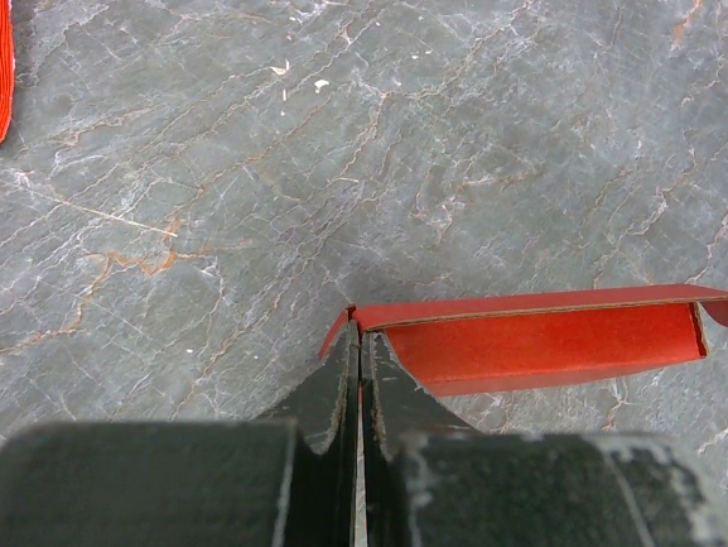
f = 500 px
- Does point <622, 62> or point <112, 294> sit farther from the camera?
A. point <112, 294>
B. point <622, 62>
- B
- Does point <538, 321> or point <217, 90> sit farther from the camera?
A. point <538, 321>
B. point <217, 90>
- B
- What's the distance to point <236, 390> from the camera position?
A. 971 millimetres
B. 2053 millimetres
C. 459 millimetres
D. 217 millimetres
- D
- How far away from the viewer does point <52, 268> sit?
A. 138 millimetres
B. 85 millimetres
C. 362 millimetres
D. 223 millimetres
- D
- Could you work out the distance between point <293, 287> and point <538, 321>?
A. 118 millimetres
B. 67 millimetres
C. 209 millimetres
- A
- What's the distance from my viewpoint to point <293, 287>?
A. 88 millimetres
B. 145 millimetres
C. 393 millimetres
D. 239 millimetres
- D
